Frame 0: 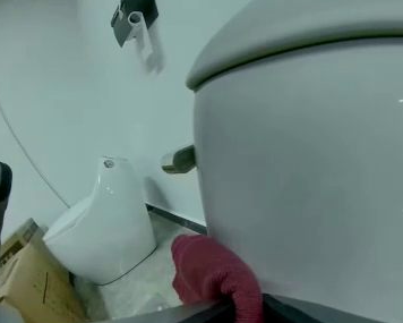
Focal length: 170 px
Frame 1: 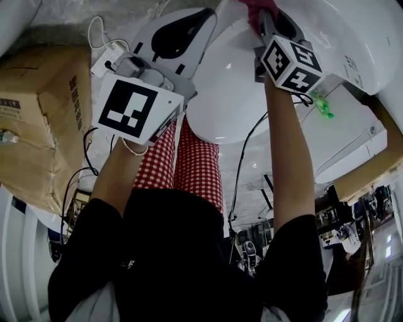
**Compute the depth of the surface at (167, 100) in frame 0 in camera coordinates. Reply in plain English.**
The camera is 70.4 centimetres from the surface at (167, 100) in frame 0.

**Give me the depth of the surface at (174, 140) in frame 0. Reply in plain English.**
I'd say 78.1 centimetres.

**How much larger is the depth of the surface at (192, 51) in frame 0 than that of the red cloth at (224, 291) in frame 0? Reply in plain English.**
42.8 centimetres behind.

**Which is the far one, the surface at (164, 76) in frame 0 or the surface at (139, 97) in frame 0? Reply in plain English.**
That's the surface at (139, 97) in frame 0.

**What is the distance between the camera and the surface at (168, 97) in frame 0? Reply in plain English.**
That's 69.1 centimetres.

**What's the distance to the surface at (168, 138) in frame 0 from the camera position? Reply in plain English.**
Approximately 80.7 centimetres.

